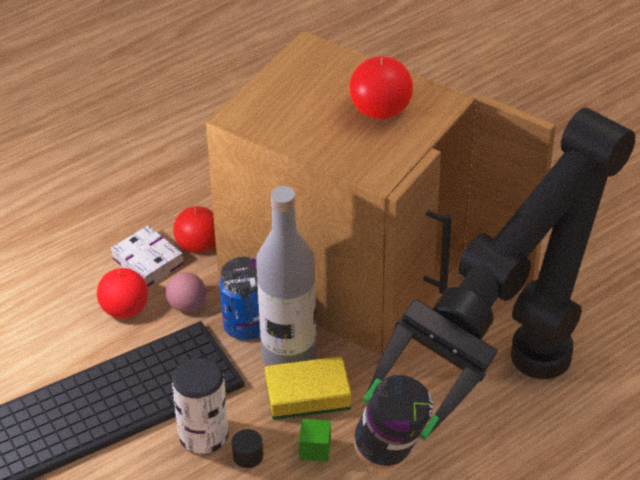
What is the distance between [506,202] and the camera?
2201mm

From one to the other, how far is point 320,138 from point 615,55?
2.602 feet

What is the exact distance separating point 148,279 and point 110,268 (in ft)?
0.24

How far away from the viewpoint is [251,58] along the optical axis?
8.733 ft

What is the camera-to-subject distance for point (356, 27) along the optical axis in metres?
2.72

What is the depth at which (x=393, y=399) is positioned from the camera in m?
1.84

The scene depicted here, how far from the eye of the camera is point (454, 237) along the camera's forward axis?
7.564 ft

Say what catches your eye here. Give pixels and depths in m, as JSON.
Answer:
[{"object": "jar", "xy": [392, 421], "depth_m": 1.828}, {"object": "keyboard", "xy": [101, 404], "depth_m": 2.107}]

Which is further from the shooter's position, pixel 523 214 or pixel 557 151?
pixel 557 151

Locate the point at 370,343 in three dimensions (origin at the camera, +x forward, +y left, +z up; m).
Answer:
(2.181, -0.070, -0.143)

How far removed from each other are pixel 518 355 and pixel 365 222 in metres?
0.30

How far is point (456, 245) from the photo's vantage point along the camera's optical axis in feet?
7.59

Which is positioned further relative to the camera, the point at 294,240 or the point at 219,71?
the point at 219,71

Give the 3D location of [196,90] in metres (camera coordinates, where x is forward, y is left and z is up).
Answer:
(2.603, 0.203, 0.246)

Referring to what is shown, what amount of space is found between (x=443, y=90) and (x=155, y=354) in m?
0.53

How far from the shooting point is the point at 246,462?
2041 millimetres

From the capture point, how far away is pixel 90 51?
2681mm

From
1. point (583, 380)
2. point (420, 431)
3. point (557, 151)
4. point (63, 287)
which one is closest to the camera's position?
point (420, 431)
